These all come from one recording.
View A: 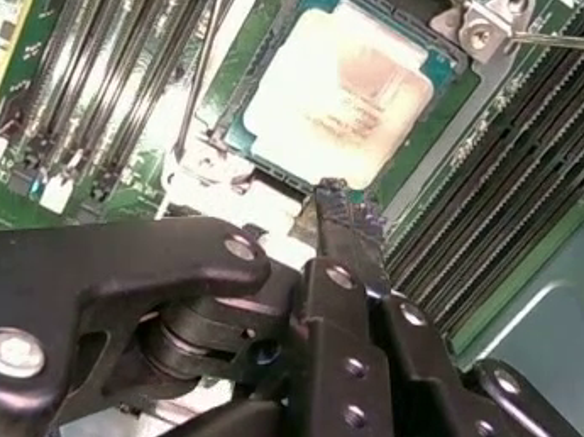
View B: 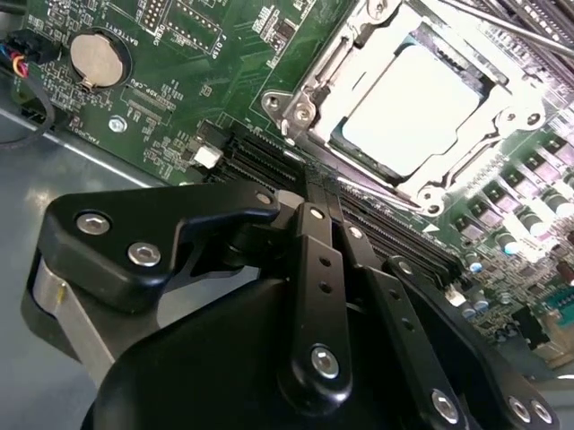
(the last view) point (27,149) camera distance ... 14.3 cm
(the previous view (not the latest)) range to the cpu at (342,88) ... 18.9 cm
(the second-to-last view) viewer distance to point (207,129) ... 19.8 cm
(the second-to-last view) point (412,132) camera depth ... 20.2 cm
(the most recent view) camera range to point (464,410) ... 6.9 cm
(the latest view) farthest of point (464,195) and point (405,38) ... point (464,195)
